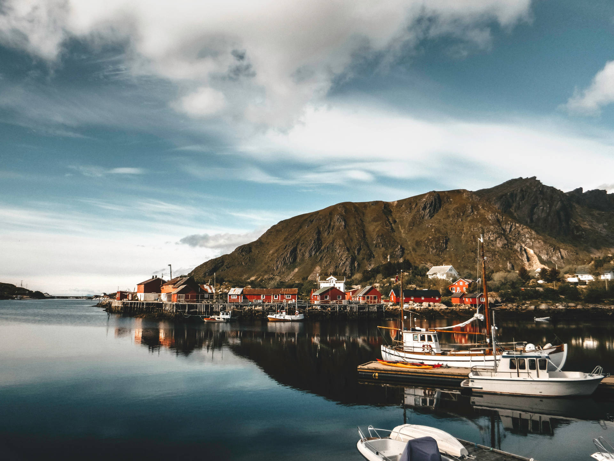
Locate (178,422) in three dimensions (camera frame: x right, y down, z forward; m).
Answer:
(-8.18, 12.23, 23.84)

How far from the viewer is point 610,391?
2767 centimetres

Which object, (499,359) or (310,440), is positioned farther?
(499,359)

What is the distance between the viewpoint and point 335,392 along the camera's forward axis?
30297 mm

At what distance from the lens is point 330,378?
34.9 m

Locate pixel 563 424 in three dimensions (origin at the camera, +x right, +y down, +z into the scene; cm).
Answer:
(1580, 1191, 2302)

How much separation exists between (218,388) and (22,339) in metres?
46.6

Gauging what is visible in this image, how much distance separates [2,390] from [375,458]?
3211cm

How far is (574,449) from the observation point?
19.6 metres

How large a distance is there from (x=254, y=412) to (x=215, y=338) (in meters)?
37.7

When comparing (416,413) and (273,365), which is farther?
(273,365)

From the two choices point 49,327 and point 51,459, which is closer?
point 51,459

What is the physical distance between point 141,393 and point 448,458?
2464 cm

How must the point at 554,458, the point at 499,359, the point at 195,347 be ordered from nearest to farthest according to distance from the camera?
the point at 554,458 → the point at 499,359 → the point at 195,347

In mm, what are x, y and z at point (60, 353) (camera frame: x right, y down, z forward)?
(-31418, 15658, 47781)

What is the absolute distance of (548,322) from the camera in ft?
262

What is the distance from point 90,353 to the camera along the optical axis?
48.1 metres

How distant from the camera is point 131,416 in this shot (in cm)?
2491

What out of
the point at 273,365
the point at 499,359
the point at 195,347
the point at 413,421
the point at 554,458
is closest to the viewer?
the point at 554,458

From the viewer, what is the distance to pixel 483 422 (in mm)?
23406

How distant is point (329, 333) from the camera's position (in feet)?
221

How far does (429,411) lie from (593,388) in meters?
12.1

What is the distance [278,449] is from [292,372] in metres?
17.7
